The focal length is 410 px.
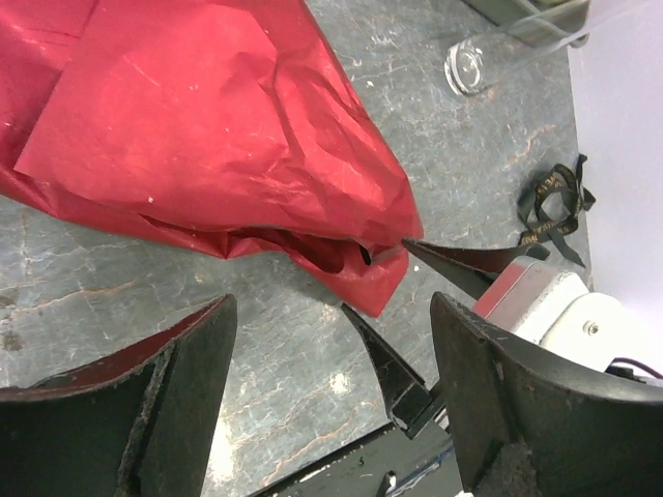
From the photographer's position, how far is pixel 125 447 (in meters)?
0.071

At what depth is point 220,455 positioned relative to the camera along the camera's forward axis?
308 mm

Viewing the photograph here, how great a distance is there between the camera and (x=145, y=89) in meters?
0.202

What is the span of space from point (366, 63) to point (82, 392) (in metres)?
0.424

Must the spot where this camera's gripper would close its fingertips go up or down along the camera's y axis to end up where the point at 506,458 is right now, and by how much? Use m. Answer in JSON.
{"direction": "down", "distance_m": 0.025}

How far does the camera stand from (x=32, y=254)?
24.5cm

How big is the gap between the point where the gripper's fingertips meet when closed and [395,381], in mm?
87

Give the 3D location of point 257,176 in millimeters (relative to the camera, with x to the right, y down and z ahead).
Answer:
(-51, -47, 257)

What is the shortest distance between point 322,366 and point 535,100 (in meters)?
0.545

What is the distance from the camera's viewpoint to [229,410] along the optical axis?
31.4 centimetres

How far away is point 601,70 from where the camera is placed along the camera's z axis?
0.715 metres

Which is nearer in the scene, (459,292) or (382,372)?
(382,372)

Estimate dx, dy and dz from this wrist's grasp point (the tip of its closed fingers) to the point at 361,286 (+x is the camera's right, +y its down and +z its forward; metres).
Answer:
(0.022, 0.012, 0.199)

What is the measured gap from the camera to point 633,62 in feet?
2.230

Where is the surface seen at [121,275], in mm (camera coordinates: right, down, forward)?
(-147, 17, 274)

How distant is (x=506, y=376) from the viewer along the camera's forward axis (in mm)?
84

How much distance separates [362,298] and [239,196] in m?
0.158

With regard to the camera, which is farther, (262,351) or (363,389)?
(363,389)

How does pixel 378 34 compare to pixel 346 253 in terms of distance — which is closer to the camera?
pixel 346 253

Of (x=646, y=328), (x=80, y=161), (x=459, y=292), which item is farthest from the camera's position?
(x=646, y=328)

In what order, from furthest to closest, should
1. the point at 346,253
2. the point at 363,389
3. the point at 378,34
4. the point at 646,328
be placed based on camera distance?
1. the point at 646,328
2. the point at 378,34
3. the point at 363,389
4. the point at 346,253

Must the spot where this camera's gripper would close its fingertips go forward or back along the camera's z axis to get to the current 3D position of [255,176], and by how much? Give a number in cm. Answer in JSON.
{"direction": "forward", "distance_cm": 10.6}

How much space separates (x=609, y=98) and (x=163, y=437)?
0.870 m

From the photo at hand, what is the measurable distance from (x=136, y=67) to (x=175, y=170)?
5.2cm

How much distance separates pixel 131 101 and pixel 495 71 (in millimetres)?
526

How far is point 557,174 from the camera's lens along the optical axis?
0.624 meters

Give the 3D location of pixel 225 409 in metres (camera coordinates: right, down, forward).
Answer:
(-0.087, 0.123, 0.312)
